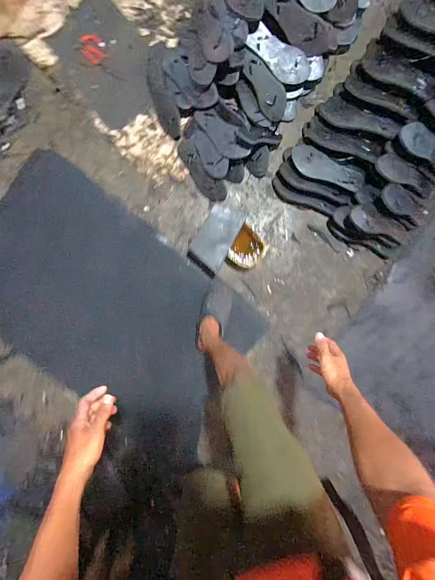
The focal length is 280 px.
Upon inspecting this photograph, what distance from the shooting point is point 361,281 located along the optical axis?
1.035 meters

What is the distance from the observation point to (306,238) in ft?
3.347

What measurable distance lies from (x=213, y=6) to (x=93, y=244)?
84.5 cm

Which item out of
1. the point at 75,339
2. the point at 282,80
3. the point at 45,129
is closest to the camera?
the point at 282,80

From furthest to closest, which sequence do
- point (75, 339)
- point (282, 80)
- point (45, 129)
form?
point (75, 339) > point (45, 129) > point (282, 80)

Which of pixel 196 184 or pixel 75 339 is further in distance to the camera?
pixel 75 339

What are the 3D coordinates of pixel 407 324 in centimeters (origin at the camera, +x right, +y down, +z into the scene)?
(69.7, 12.9, 103.7)

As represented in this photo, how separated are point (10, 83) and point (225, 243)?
94.7 cm

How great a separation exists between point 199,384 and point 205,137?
91.0 cm

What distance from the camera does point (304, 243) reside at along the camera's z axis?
1023 mm

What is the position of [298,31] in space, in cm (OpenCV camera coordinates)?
(23.0, -73.6, 80.3)

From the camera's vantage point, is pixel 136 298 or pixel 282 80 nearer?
pixel 282 80

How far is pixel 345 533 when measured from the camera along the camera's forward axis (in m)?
0.447

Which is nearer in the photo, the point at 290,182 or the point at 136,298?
the point at 290,182

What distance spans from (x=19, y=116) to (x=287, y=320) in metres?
1.222

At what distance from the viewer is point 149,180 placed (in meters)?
1.018

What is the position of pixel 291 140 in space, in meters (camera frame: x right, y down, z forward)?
(0.256, -0.521, 0.980)

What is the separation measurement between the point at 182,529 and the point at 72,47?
169.8 cm

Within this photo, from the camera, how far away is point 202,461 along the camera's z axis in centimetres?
106.6

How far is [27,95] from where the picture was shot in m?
1.004

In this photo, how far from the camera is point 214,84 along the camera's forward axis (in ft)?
2.911

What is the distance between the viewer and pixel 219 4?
785 mm

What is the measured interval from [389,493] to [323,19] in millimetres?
1111
